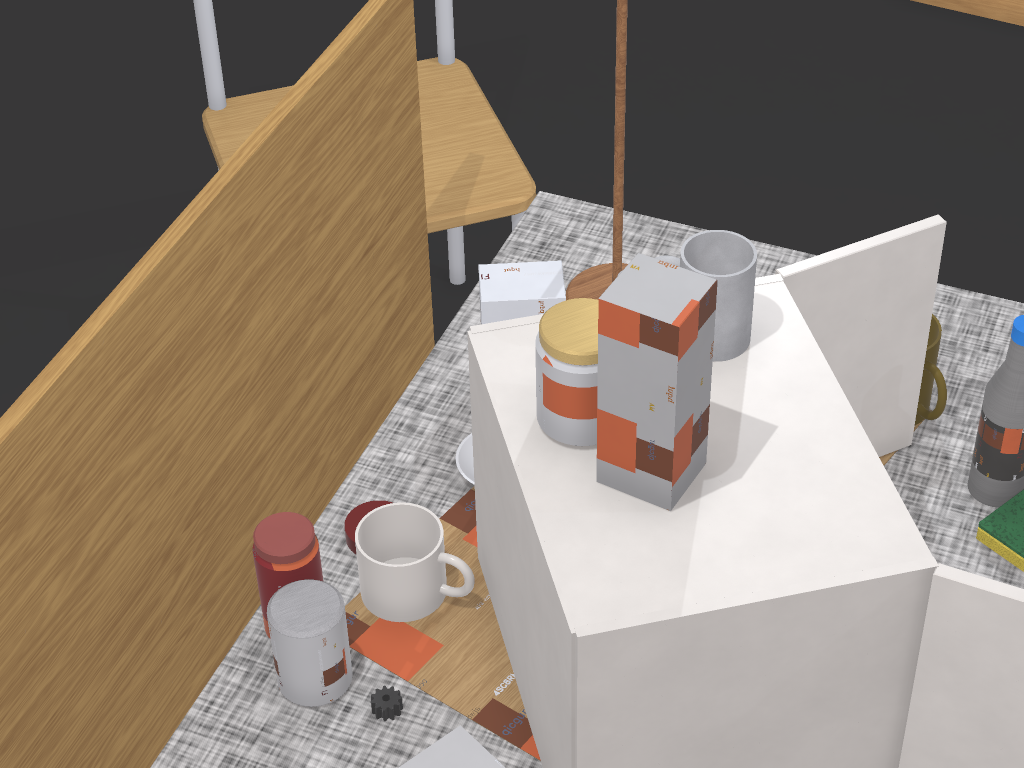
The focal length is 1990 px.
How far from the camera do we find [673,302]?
1.573 metres

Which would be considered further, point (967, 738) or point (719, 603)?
point (967, 738)

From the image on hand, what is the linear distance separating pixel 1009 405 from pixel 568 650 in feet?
2.118

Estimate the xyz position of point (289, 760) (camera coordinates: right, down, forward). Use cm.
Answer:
(-21.2, 35.8, 189.1)

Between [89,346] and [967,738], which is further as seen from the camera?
[89,346]

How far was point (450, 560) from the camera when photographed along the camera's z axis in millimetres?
1981

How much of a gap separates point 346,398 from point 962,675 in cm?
108.9

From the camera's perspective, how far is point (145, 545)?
2.144m

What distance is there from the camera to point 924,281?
2024 millimetres

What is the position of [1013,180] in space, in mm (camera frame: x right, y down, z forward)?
(942, -382, 3733)

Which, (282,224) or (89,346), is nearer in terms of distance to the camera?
(89,346)

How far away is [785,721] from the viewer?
5.673 feet

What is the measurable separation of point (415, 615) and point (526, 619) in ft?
0.737

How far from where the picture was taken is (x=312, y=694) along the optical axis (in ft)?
6.303

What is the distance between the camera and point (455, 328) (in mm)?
2357

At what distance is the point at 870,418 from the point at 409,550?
512 mm

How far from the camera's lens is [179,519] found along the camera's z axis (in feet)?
7.235
